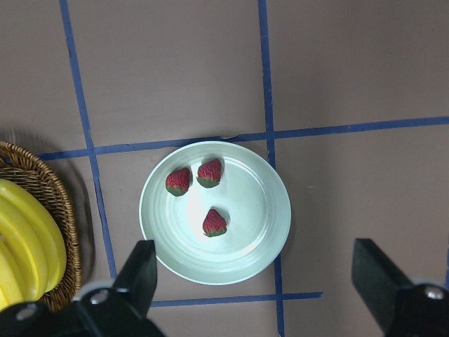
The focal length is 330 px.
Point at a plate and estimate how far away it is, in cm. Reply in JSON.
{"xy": [259, 246], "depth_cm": 45.2}
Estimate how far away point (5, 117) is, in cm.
43.4
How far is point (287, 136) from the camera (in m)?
0.42
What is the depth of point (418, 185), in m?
0.43
